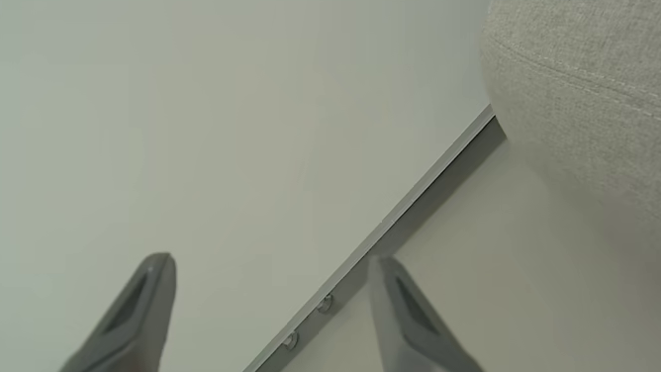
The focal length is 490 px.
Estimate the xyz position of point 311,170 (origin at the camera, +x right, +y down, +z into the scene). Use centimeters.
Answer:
(-2.8, -2.0, 68.9)

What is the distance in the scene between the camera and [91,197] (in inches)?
24.21

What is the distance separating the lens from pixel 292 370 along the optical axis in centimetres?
86.7

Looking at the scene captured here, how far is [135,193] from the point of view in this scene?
0.630 meters

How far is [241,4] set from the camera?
0.567 m

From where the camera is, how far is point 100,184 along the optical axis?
61.1 centimetres

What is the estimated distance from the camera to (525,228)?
661mm

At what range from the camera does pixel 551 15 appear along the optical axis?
1.006ft

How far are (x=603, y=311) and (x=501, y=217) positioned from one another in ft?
0.628

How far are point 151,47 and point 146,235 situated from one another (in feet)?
0.864

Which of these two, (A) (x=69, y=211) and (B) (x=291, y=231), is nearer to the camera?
(A) (x=69, y=211)

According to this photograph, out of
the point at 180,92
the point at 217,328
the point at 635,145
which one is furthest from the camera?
the point at 217,328

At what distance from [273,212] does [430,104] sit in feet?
0.855

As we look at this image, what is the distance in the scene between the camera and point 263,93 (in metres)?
0.621

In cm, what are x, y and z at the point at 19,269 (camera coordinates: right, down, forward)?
(-44.6, 11.9, 63.0)

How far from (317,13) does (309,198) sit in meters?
0.250

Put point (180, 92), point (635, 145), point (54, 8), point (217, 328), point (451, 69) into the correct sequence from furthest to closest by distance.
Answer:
1. point (217, 328)
2. point (451, 69)
3. point (180, 92)
4. point (54, 8)
5. point (635, 145)

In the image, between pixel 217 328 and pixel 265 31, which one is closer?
pixel 265 31

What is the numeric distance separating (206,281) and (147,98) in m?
0.299

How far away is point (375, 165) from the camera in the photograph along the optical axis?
71.3 centimetres

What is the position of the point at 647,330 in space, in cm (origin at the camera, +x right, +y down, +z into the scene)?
(30.3, 14.1, 49.6)

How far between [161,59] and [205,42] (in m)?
0.056

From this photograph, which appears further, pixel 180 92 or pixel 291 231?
pixel 291 231
